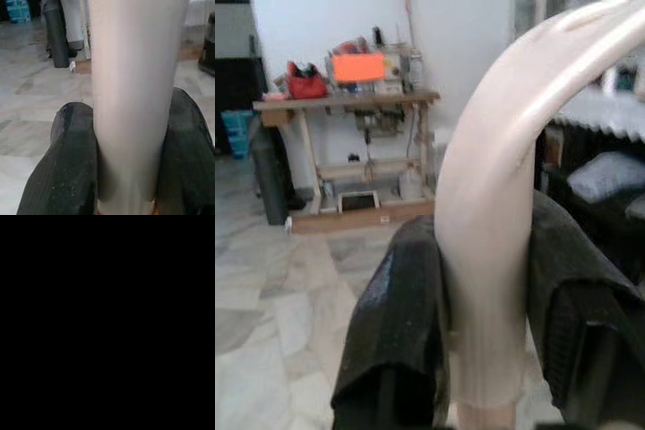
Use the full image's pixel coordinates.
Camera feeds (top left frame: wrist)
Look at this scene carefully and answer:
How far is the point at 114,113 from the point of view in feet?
0.219

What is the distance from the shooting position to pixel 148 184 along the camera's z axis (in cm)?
8.0

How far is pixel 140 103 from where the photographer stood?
0.212ft

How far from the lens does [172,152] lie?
2.89 inches

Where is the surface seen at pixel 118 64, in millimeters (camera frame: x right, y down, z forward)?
(2, -9, 61)

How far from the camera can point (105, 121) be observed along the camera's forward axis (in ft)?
0.228

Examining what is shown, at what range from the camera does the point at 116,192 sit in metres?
0.081

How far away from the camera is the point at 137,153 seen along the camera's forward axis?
0.237 ft

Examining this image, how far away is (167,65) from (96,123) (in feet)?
0.077

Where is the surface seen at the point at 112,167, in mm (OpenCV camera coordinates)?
(1, 16, 76)

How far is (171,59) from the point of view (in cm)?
6.4
